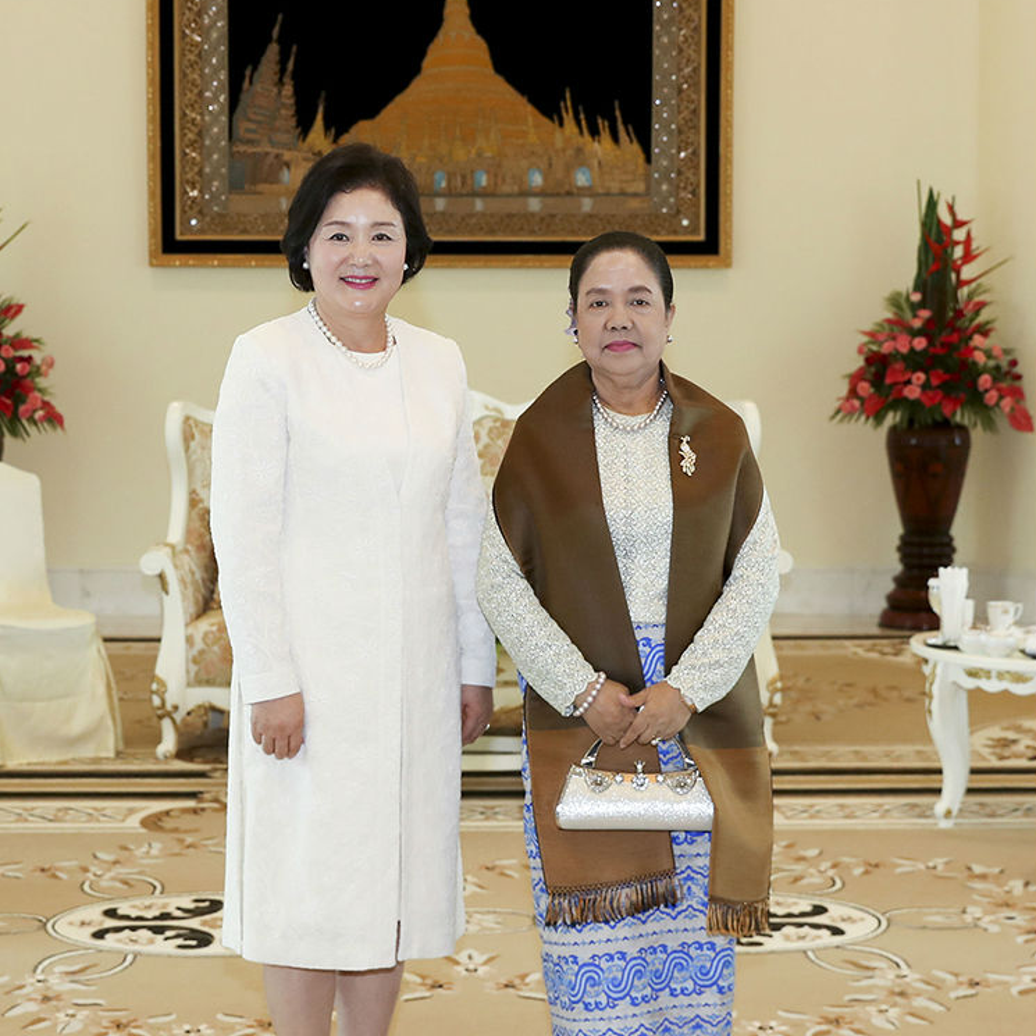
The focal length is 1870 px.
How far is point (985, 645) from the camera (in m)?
5.551
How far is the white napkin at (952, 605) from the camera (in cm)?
560.9
